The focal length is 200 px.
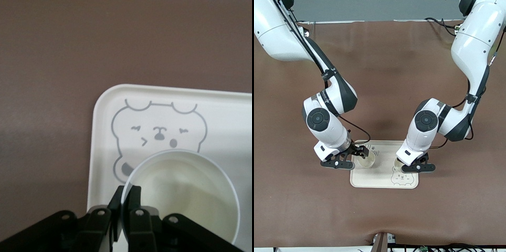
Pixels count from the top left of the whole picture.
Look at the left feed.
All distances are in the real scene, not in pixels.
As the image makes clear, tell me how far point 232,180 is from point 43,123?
0.697ft

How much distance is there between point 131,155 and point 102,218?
106 millimetres

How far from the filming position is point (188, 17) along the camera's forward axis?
0.738 ft

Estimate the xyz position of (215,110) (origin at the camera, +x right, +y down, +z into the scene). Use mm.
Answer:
(97, -16, 214)

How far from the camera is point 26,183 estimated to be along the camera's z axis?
0.221 metres

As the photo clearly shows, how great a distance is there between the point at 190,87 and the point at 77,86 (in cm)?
12.4

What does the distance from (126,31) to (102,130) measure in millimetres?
113

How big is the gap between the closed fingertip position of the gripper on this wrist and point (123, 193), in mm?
28

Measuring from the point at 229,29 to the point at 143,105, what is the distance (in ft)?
0.434

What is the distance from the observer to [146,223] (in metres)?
0.105

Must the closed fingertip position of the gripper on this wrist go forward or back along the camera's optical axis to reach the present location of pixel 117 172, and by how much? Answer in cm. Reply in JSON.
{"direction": "forward", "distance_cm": 5.0}

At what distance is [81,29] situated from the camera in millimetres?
228

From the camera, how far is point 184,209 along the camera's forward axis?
197 millimetres

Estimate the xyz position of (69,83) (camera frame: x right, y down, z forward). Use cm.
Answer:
(-6.1, -4.6, 22.6)

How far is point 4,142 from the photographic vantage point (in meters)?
0.225

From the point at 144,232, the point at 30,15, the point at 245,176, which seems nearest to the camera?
the point at 144,232

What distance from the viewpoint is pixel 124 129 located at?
0.216m

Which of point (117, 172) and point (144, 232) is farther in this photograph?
point (117, 172)

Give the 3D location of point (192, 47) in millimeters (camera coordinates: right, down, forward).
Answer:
(74, -88, 223)

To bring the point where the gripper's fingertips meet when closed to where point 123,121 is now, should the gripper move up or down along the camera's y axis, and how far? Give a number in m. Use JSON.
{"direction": "up", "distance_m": 0.068}

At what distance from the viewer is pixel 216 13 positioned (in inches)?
8.83

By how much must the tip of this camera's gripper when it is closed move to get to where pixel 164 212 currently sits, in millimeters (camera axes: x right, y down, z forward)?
(37, 24, 39)

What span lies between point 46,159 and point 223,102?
0.200 metres

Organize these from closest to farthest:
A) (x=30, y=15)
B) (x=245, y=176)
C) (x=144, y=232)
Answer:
(x=144, y=232) → (x=245, y=176) → (x=30, y=15)

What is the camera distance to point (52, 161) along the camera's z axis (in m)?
0.222
